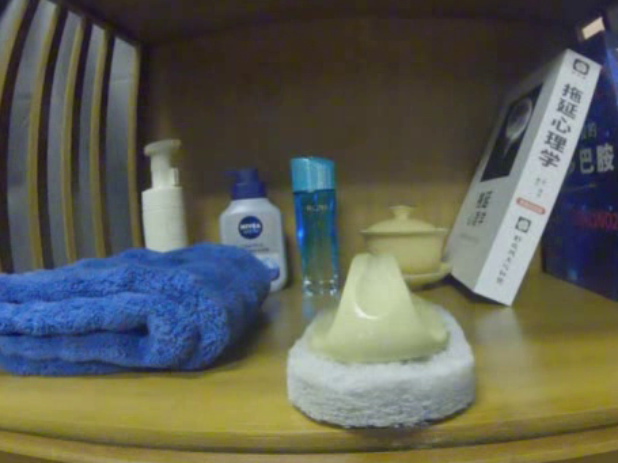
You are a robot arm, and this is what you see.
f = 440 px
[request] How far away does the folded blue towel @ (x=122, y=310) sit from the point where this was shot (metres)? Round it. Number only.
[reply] 0.20
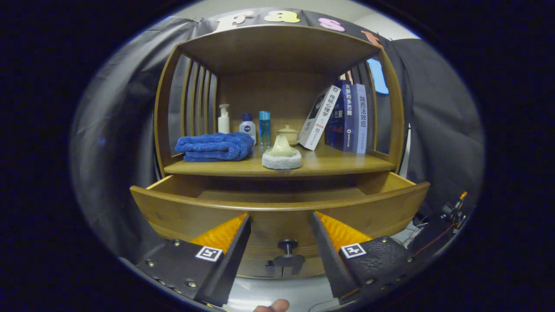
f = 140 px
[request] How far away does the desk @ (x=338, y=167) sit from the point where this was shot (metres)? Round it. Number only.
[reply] 0.26
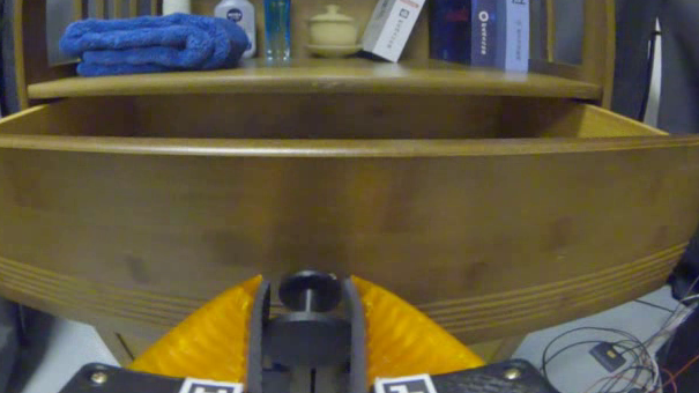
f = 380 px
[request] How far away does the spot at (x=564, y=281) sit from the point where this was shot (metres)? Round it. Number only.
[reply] 0.18
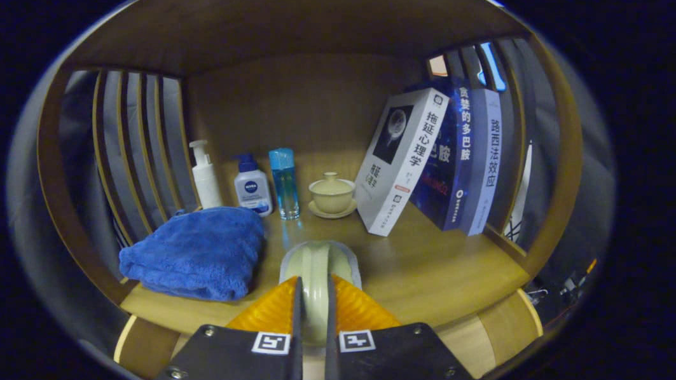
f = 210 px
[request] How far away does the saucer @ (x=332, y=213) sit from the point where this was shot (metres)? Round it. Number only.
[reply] 0.35
